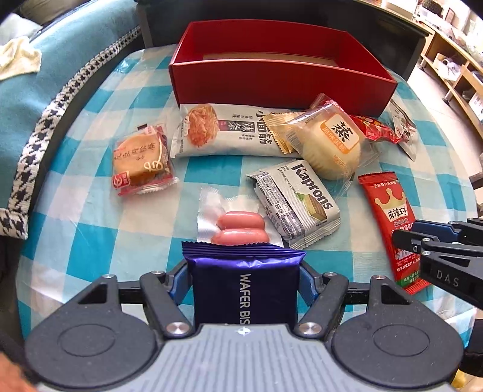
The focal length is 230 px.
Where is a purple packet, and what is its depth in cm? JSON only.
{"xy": [240, 283], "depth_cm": 12.2}
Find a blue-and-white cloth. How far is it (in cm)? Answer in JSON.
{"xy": [86, 232], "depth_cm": 18.3}
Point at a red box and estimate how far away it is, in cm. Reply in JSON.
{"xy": [286, 63], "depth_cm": 19.7}
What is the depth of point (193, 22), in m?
0.269
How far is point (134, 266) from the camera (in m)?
0.174
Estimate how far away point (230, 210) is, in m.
0.195
